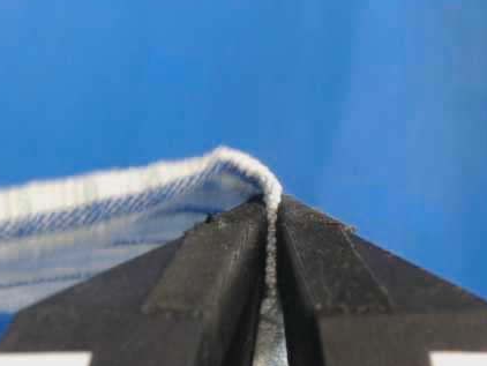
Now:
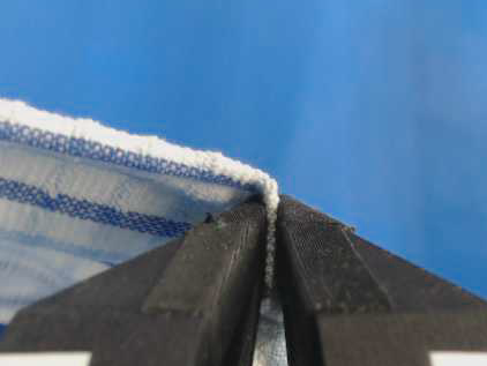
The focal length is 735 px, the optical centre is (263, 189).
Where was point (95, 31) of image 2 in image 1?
[157, 35]
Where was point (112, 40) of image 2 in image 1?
[173, 42]
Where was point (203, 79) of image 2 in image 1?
[257, 71]
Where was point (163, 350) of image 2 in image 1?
on the gripper
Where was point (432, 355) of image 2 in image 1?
on the gripper
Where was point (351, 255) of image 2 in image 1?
on the gripper
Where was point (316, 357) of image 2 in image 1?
on the gripper
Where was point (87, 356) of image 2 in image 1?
on the gripper
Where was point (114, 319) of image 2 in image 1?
on the gripper
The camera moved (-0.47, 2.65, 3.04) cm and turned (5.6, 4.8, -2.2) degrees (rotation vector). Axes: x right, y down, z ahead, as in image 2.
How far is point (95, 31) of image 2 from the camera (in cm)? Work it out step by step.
In image 1: (157, 35)
Lens distortion: small
Without the rotation = (157, 35) rotated by (-5.6, -4.8, 2.2) degrees = (100, 102)
Disparity in y = 102 - 31 = 71 px
Pixels from centre = 102 - 189 = -87 px
Depth = (focal length * move down - pixels from centre * move ahead) / disparity = (735 * 2.65 - (-87) * 3.04) / 71 = (1947.75 - (-264.48)) / 71 = 2212.23 / 71 = 31.2 cm
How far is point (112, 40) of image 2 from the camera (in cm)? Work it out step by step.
In image 1: (173, 42)
Lens distortion: small
Without the rotation = (173, 42) rotated by (-5.6, -4.8, 2.2) degrees = (116, 110)
Disparity in y = 110 - 40 = 70 px
Pixels from centre = 110 - 189 = -79 px
Depth = (focal length * move down - pixels from centre * move ahead) / disparity = (735 * 2.65 - (-79) * 3.04) / 70 = (1947.75 - (-240.16)) / 70 = 2187.91 / 70 = 31.3 cm
